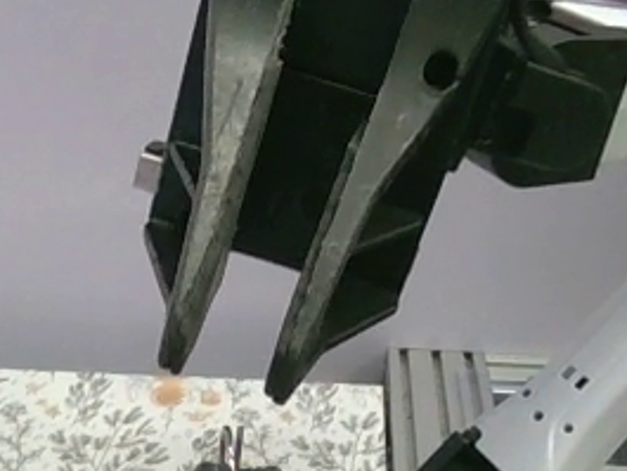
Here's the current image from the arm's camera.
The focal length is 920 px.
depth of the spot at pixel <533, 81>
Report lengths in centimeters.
I'd estimate 32.7 cm.
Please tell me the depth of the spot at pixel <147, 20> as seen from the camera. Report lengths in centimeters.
Estimated at 73.0 cm.
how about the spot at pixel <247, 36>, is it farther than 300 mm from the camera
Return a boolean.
False
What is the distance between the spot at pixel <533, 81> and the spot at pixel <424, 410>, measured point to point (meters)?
Around 0.508 m, point to point.
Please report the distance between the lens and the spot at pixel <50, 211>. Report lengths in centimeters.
Roughly 80.8 cm from the viewpoint.
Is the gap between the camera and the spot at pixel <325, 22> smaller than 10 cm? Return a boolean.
False
